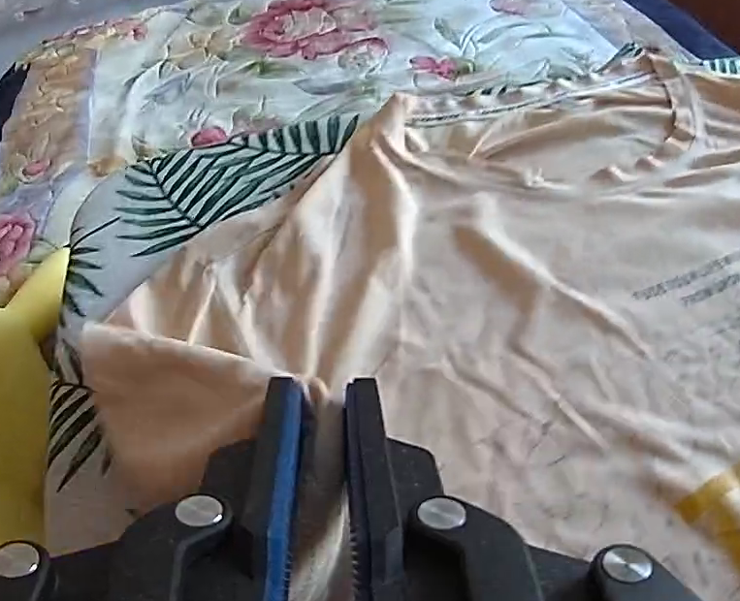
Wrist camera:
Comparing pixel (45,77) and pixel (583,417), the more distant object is pixel (45,77).
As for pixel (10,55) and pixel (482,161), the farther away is pixel (10,55).
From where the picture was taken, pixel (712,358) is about 0.234 m away.
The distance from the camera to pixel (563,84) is 0.375 m.
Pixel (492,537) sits 0.075 m from the camera.
